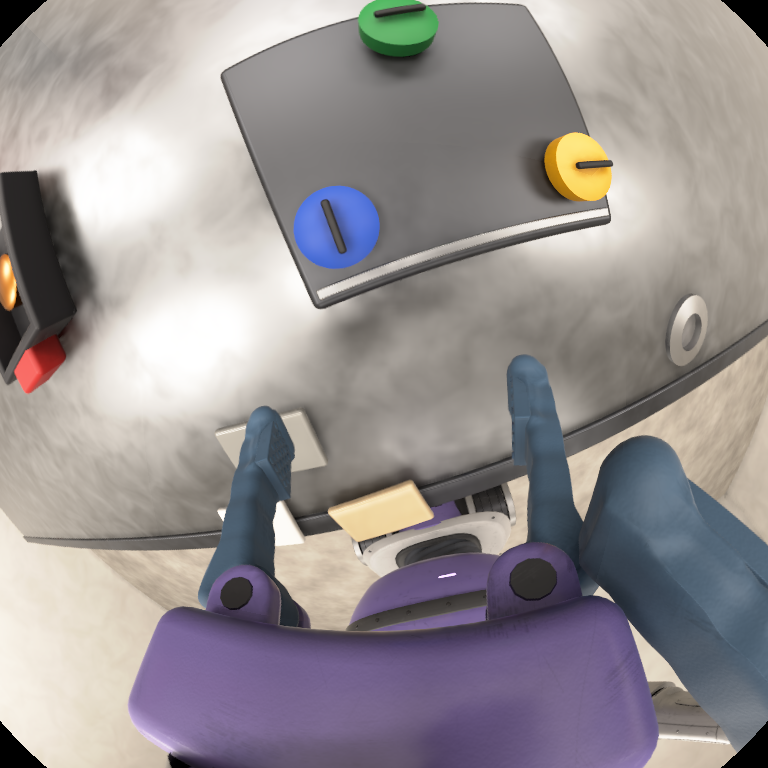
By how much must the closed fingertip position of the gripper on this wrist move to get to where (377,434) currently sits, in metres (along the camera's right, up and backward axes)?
(-0.010, -0.036, -0.146)

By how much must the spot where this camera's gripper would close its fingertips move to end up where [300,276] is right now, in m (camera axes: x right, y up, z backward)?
(-0.063, 0.087, -0.069)

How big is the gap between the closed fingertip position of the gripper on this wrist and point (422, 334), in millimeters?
118

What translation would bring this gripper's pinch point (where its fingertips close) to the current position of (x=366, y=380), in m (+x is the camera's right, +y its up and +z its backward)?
(-0.018, 0.014, -0.120)

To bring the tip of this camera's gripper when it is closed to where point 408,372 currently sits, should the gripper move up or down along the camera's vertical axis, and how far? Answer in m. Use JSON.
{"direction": "up", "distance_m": 0.020}

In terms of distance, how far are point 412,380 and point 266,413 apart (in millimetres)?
150

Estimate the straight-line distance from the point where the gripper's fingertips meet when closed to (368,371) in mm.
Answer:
119

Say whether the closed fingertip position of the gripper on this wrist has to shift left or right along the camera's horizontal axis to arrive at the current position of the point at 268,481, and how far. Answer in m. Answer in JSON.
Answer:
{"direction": "left", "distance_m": 0.047}

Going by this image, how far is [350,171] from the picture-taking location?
169 millimetres

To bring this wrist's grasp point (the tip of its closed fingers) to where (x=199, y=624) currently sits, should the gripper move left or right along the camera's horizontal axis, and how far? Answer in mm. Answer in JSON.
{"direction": "left", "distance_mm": 37}

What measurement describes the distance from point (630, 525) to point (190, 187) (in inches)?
11.43

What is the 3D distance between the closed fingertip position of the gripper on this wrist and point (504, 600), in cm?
9.8

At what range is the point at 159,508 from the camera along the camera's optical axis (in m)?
0.335

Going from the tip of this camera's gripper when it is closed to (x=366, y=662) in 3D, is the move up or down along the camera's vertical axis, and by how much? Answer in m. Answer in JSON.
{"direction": "down", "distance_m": 0.028}

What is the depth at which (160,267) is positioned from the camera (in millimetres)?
199

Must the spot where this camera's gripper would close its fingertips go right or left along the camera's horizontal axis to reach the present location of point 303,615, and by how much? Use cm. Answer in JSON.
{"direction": "left", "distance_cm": 2.5}

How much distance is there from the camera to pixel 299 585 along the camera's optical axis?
1990mm

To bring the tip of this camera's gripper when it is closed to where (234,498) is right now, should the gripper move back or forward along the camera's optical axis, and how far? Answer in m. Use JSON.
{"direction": "back", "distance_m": 0.045}

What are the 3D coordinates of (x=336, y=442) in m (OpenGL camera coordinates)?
(-0.045, -0.055, -0.284)

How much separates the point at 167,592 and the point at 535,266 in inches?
163.72
